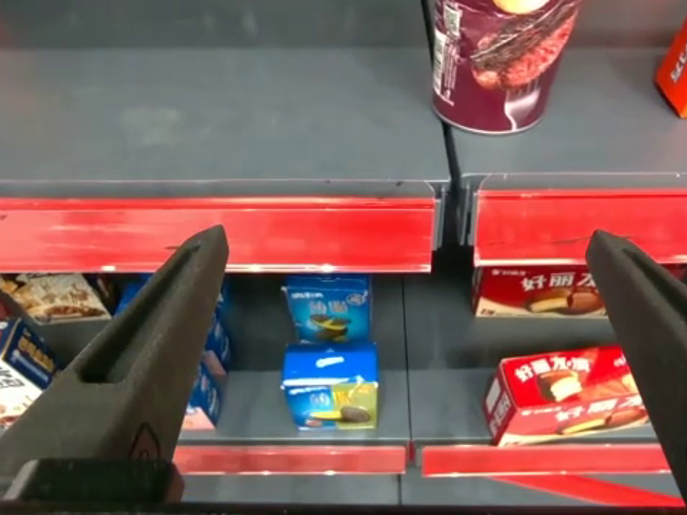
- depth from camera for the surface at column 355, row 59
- ~32.2 centimetres
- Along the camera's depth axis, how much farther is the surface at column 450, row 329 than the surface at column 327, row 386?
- ~16.5 centimetres
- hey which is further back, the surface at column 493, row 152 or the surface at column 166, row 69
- the surface at column 166, row 69
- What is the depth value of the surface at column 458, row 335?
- ~64.9 centimetres
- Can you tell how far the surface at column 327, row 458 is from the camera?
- ~58.2 centimetres
